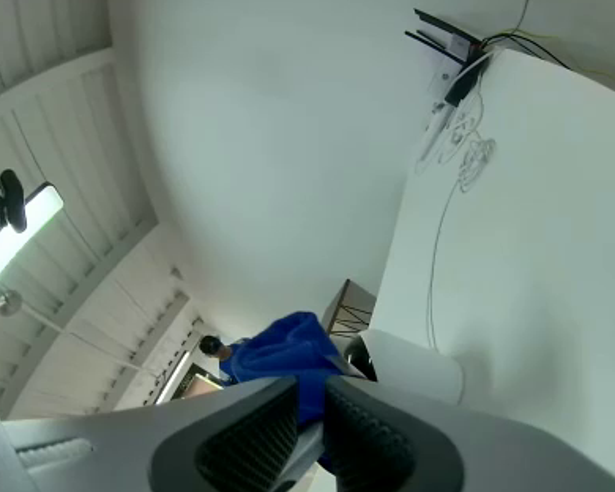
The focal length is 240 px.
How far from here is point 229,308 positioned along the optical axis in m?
3.270

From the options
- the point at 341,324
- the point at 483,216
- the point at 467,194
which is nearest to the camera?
the point at 483,216

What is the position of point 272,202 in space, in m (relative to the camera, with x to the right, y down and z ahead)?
(-0.222, -0.272, 1.477)

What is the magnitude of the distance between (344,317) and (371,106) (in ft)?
4.947

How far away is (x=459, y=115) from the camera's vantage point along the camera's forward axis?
52.9 cm

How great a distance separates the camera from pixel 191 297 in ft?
12.146

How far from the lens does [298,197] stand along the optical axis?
4.490ft

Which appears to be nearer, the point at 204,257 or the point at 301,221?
the point at 301,221

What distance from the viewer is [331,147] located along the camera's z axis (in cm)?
107.2

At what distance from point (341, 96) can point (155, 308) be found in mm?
3555

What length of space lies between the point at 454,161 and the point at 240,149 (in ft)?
3.736

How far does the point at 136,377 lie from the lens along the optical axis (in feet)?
9.168

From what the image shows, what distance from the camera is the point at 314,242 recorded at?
157.1 centimetres

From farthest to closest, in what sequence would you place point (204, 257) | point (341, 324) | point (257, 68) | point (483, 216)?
1. point (204, 257)
2. point (341, 324)
3. point (257, 68)
4. point (483, 216)

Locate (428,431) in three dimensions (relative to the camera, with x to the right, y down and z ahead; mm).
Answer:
(37, 57, 56)

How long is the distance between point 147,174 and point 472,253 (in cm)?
231.7

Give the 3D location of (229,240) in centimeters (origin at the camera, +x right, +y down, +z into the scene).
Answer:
(-66.5, -5.1, 198.5)

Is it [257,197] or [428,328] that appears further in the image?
[257,197]

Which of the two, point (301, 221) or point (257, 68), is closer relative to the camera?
point (257, 68)

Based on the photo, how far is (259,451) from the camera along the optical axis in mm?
69

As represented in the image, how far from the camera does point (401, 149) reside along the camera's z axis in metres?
0.945

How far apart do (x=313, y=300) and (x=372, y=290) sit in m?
0.626

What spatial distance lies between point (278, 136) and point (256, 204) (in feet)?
1.736
